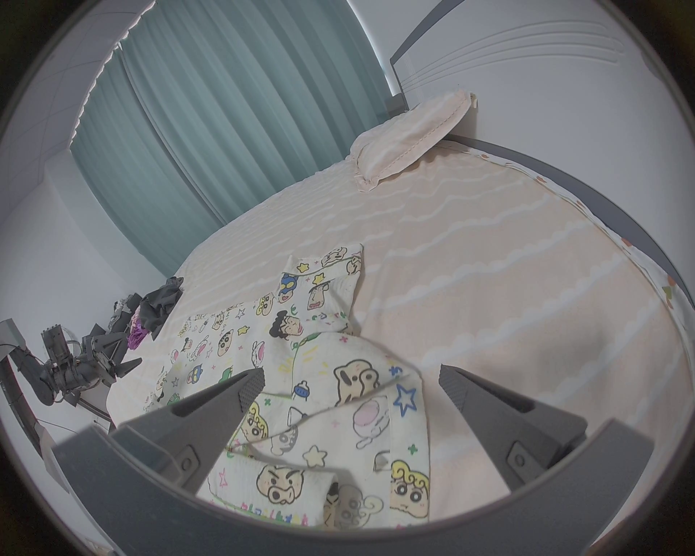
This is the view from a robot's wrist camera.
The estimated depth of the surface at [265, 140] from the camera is 1123 mm.
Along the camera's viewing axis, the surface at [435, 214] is 288 mm out.
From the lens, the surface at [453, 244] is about 228 mm away.
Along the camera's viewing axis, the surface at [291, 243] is 455 mm out.
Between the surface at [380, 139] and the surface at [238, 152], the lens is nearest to the surface at [380, 139].
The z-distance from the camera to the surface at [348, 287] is 252 mm.
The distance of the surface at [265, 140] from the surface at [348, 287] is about 1481 mm.
